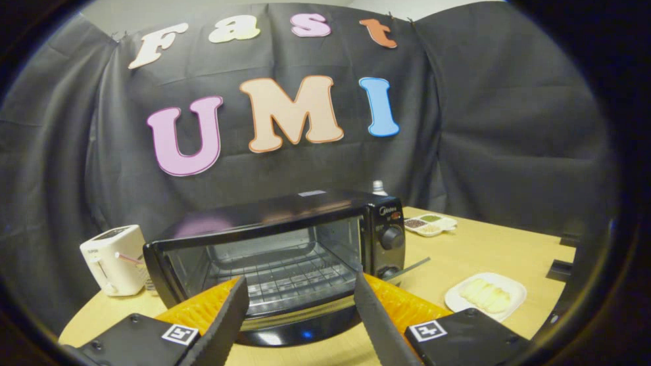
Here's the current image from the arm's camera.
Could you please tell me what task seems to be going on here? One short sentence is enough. A two-fingered gripper seems to be approaching a toaster oven to use it.
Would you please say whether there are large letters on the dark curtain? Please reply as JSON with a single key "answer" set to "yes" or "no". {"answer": "yes"}
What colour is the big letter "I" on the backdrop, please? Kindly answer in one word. Blue
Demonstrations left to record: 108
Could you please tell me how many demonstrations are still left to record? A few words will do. 108 demonstrations left
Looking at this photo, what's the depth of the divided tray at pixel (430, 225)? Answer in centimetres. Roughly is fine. 59 cm.
